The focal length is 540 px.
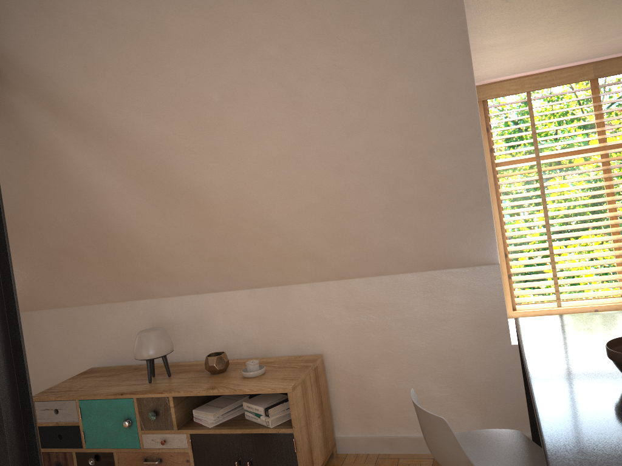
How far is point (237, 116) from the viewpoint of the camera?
90.0 inches

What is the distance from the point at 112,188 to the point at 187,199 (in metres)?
0.38

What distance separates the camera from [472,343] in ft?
10.1

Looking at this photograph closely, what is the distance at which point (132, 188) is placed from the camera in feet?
9.01

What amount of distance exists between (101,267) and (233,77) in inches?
75.0

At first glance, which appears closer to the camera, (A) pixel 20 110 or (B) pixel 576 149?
(A) pixel 20 110

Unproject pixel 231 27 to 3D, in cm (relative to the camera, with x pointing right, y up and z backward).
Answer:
(-28, 66, -193)

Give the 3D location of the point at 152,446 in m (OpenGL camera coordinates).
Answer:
(-0.91, -1.36, -3.10)

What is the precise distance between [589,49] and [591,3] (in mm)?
944

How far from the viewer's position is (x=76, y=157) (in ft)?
8.49

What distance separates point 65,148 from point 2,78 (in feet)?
1.40

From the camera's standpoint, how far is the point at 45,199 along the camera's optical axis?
289 centimetres

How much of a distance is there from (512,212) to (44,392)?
127 inches

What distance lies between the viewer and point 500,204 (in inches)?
142

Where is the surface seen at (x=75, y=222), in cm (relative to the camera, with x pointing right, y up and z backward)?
(-133, -7, -304)

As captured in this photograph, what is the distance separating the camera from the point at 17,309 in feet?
6.81

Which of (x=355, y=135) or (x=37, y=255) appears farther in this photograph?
(x=37, y=255)

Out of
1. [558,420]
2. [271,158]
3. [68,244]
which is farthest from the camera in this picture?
[68,244]

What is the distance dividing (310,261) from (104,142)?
1327 millimetres

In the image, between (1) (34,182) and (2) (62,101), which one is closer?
(2) (62,101)

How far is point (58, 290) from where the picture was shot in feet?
12.3

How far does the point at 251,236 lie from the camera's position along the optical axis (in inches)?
118

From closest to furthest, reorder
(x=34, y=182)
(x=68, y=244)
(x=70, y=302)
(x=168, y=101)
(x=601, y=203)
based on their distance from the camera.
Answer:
(x=168, y=101) → (x=34, y=182) → (x=68, y=244) → (x=601, y=203) → (x=70, y=302)
